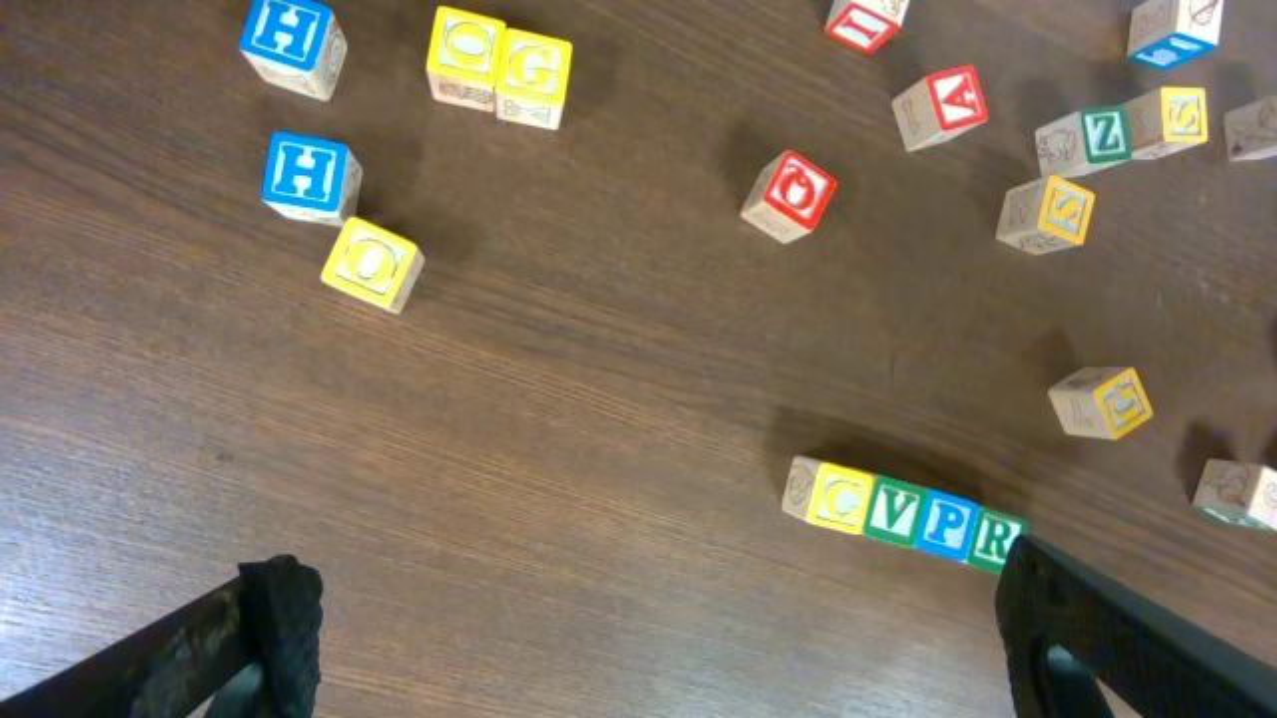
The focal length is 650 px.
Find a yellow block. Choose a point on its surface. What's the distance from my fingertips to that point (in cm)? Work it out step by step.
Where the fingertips would meet: at (632, 590), depth ~ 9.5 cm
Yellow block: at (374, 260), depth ~ 27.3 cm
Forward = object depth - fingertip depth = 27.3 - 9.5 = 17.8 cm
Right of the fingertips ~ -11.1 cm
Down from the fingertips ~ -7.6 cm
Total distance = sqrt(forward**2 + right**2 + down**2) = sqrt(17.8**2 + (-11.1)**2 + (-7.6)**2) = 22.3 cm
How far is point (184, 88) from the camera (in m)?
0.29
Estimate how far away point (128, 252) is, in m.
0.28
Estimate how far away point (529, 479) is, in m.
0.31
